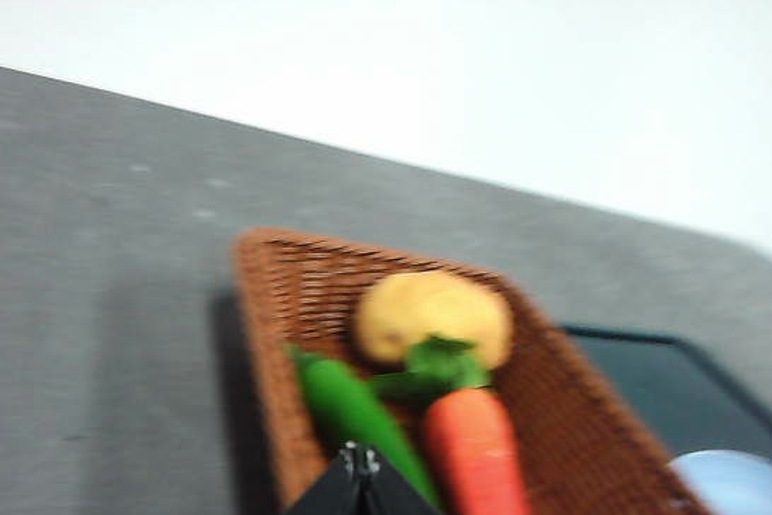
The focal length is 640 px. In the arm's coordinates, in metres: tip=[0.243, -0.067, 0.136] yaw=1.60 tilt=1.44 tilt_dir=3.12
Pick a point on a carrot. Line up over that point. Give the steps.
Carrot: pixel (468, 432)
Spot straight below the gripper: below the picture
Offset right in the picture ≈ 0.078 m
Offset up in the picture ≈ 0.138 m
Picture right, in the arm's axes = (cos(yaw), sin(yaw)) = (cos(1.60), sin(1.60)) = (-0.029, 1.000)
Picture up, in the arm's axes = (-sin(yaw), cos(yaw)) = (-1.000, -0.029)
Move = offset right · picture right + offset up · picture up = 0.078 · (-0.029, 1.000) + 0.138 · (-1.000, -0.029) = (-0.140, 0.074) m
Target = tip + move = (0.243, -0.067) + (-0.140, 0.074) = (0.103, 0.007) m
Distance to move = √((-0.140)² + 0.074²) = 0.158 m
Lined up before moving (within 0.02 m)? 0.158 ≥ 0.02, so no
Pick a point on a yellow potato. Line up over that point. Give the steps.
Yellow potato: pixel (409, 307)
Spot straight below the gripper: below the picture
Offset right in the picture ≈ 0.047 m
Offset up in the picture ≈ 0.213 m
Picture right, in the arm's axes = (cos(yaw), sin(yaw)) = (cos(1.60), sin(1.60)) = (-0.029, 1.000)
Picture up, in the arm's axes = (-sin(yaw), cos(yaw)) = (-1.000, -0.029)
Move = offset right · picture right + offset up · picture up = 0.047 · (-0.029, 1.000) + 0.213 · (-1.000, -0.029) = (-0.214, 0.041) m
Target = tip + move = (0.243, -0.067) + (-0.214, 0.041) = (0.029, -0.026) m
Distance to move = √((-0.214)² + 0.041²) = 0.218 m
Lined up before moving (within 0.02 m)? 0.218 ≥ 0.02, so no
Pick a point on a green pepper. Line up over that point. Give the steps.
Green pepper: pixel (345, 408)
Spot straight below the gripper: below the picture
Offset right in the picture ≈ 0.020 m
Offset up in the picture ≈ 0.138 m
Picture right, in the arm's axes = (cos(yaw), sin(yaw)) = (cos(1.60), sin(1.60)) = (-0.029, 1.000)
Picture up, in the arm's axes = (-sin(yaw), cos(yaw)) = (-1.000, -0.029)
Move = offset right · picture right + offset up · picture up = 0.020 · (-0.029, 1.000) + 0.138 · (-1.000, -0.029) = (-0.139, 0.016) m
Target = tip + move = (0.243, -0.067) + (-0.139, 0.016) = (0.104, -0.051) m
Distance to move = √((-0.139)² + 0.016²) = 0.140 m
Lined up before moving (within 0.02 m)? 0.140 ≥ 0.02, so no
